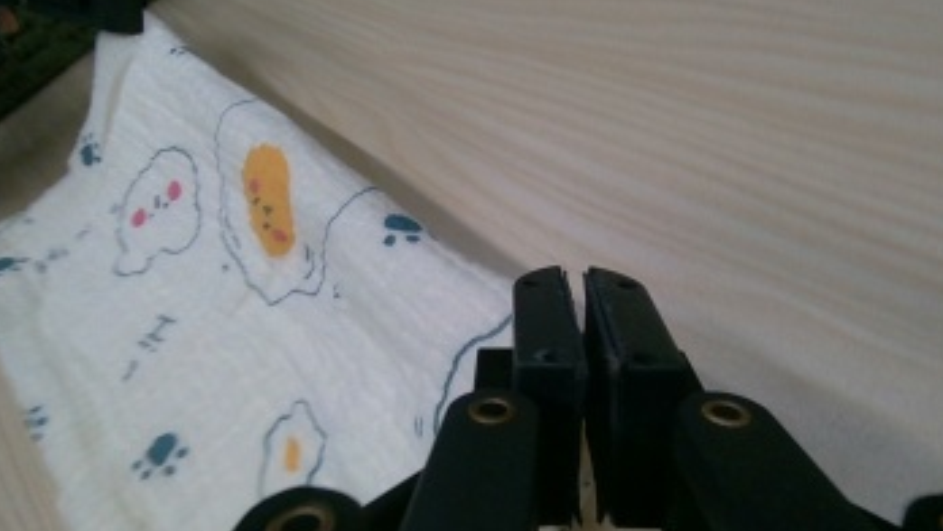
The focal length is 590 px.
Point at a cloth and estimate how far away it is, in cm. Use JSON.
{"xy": [242, 321], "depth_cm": 20.2}
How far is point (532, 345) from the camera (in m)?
0.08
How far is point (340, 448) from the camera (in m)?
0.16
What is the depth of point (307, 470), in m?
0.16
